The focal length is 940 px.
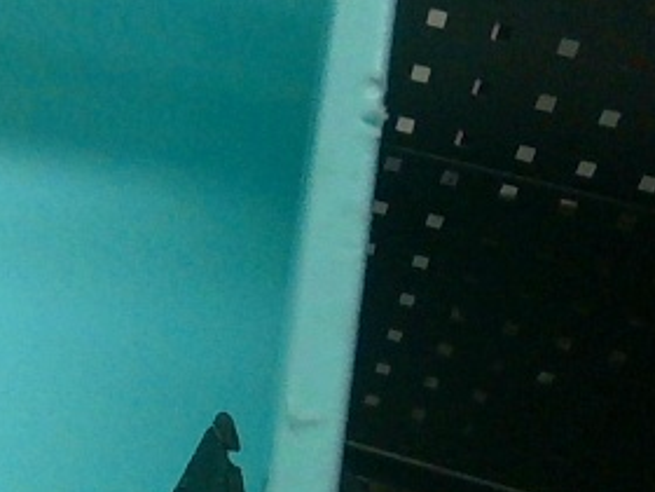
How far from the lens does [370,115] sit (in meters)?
0.07

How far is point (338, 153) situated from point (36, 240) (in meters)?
0.10

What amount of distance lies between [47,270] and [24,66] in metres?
0.04

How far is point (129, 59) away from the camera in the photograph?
0.16 meters

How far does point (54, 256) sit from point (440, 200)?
0.49 m

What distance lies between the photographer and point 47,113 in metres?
0.16

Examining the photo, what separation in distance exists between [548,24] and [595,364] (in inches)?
12.15

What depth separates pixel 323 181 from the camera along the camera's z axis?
6.9cm

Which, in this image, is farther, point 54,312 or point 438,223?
point 438,223

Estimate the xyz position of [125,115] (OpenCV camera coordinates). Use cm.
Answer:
(-3.6, -2.3, 16.2)

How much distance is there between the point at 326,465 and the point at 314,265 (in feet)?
0.05

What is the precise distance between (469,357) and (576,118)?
8.39 inches

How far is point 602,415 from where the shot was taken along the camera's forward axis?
0.78 m

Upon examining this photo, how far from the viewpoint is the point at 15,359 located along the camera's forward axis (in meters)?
0.15

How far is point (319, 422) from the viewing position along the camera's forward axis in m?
0.07

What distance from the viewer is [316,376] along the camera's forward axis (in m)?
0.07

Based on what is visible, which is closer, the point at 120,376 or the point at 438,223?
the point at 120,376

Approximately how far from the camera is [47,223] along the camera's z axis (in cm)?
15.8

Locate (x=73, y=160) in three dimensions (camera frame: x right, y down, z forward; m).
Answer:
(-0.045, -0.015, 0.161)

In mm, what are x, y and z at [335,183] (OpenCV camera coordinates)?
(0, -5, 69)
